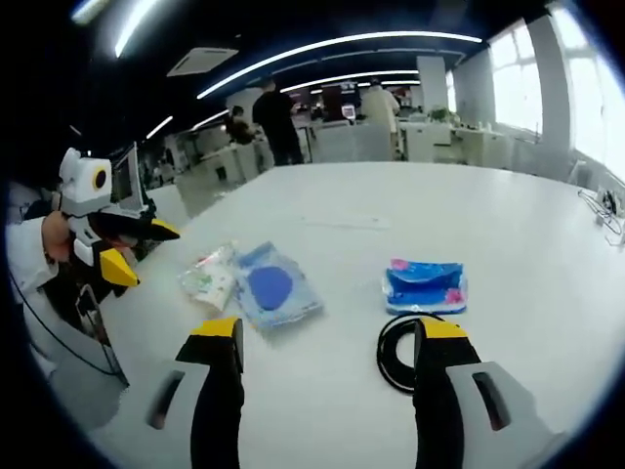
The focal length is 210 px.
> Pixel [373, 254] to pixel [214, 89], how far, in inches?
221.1 inches
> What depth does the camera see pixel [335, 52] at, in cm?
360.1 centimeters
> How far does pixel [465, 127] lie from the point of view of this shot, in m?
2.298 meters
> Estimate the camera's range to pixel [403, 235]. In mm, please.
425 millimeters
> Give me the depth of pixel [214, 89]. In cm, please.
375.2 centimeters
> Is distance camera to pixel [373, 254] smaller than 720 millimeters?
yes
